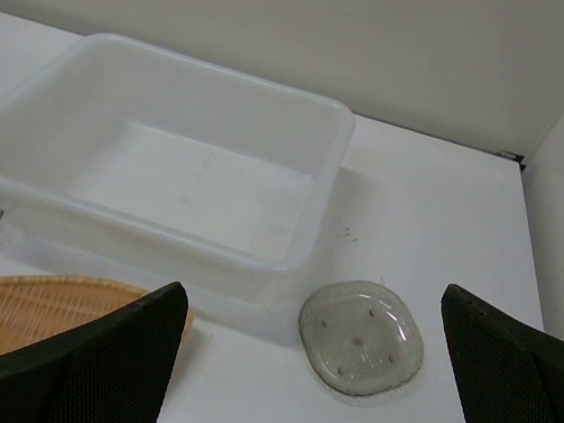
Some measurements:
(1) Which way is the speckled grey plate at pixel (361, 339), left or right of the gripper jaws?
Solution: right
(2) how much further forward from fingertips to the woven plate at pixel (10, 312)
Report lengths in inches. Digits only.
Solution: 5.7
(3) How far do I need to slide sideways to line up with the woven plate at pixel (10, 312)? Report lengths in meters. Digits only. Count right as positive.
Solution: -0.327
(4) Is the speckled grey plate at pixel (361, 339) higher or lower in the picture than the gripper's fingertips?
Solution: lower
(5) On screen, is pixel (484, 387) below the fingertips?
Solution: yes
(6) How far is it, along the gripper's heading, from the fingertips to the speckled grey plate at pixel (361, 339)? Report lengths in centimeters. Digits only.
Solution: 16.6
